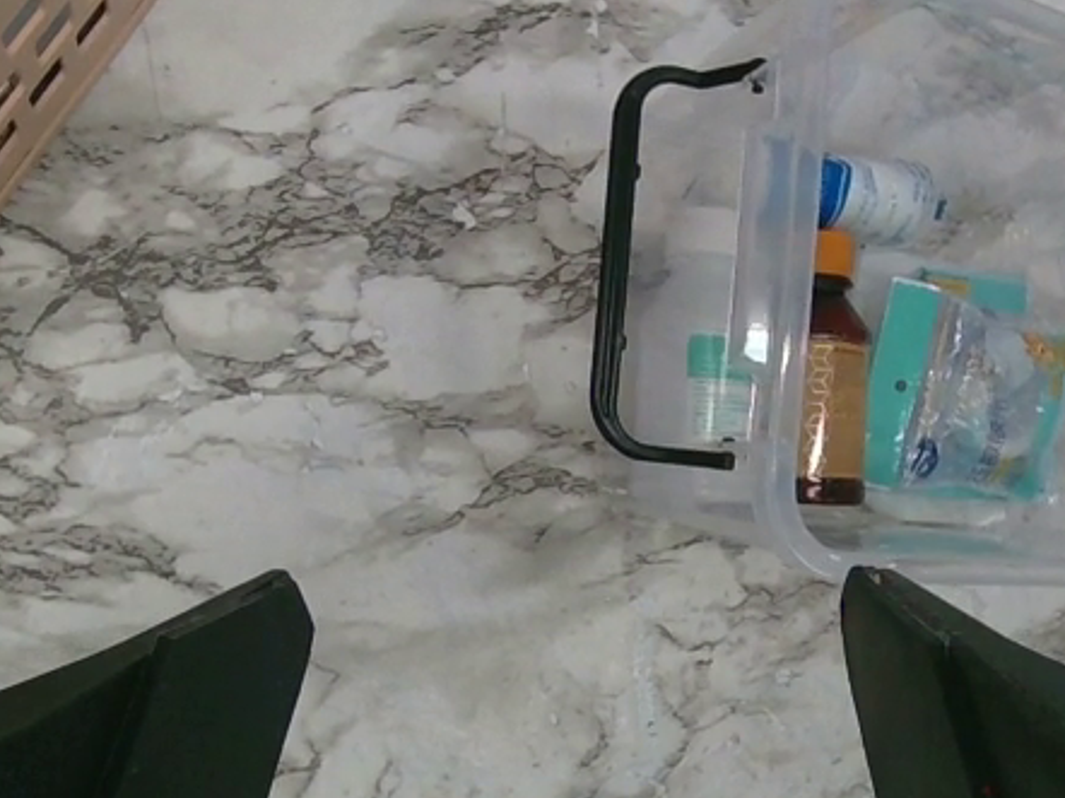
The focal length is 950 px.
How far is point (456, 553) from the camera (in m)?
0.323
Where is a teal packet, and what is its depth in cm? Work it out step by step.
Position in the image: (972, 386)
Edge pixels: (942, 494), (987, 312)
Apparent size = sqrt((987 - 942)^2 + (494 - 312)^2) = 187 px
True size ≈ 7.3 cm
Distance from the camera = focal length * true size / apparent size = 950 * 7.3 / 187 = 37.1 cm
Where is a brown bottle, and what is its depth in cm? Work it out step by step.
Position in the image: (832, 452)
Edge pixels: (829, 505), (838, 230)
Apparent size = sqrt((838 - 829)^2 + (505 - 230)^2) = 275 px
True size ≈ 10.0 cm
Distance from the camera = focal length * true size / apparent size = 950 * 10.0 / 275 = 34.5 cm
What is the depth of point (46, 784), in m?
0.080
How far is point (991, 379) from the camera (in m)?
0.364
